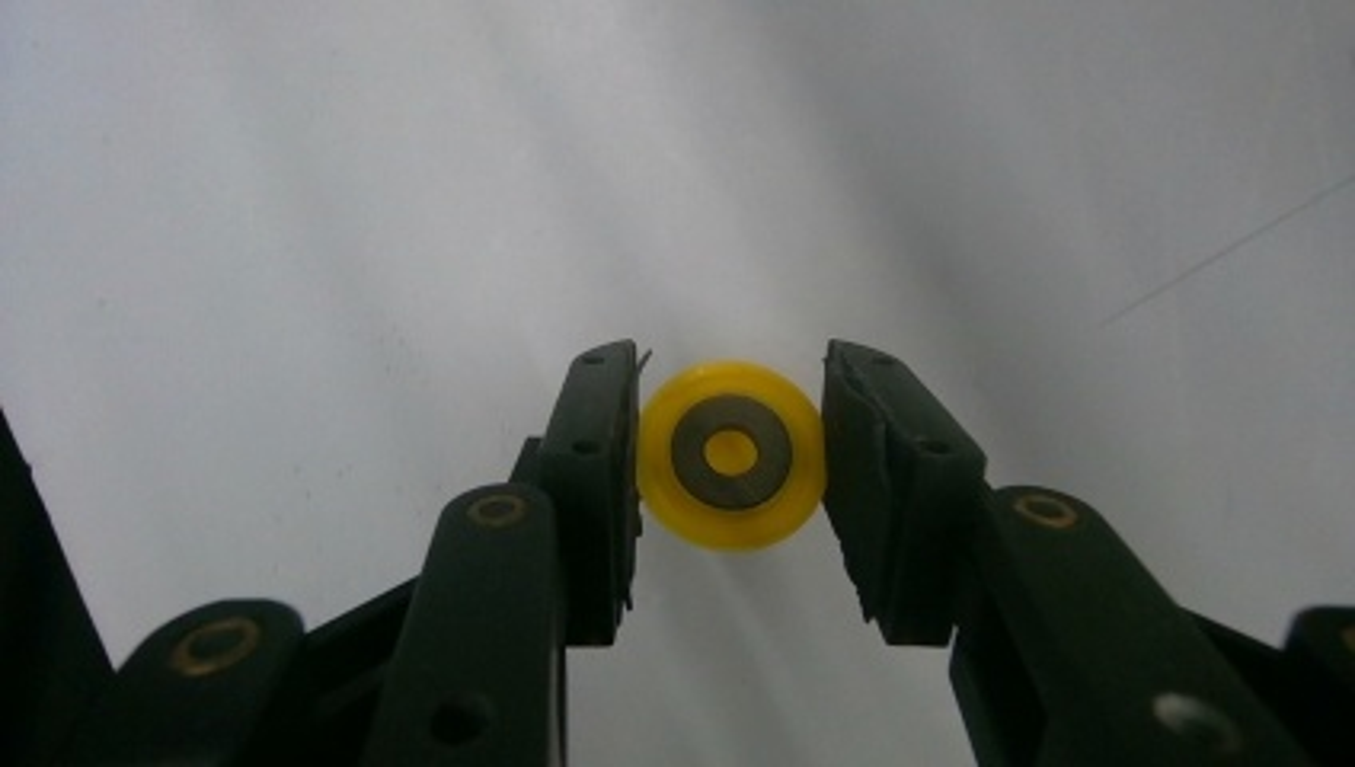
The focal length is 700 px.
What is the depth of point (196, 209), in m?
0.15
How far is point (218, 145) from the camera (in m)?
0.15
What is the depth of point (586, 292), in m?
0.14
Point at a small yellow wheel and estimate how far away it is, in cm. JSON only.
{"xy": [730, 474], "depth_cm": 9.6}
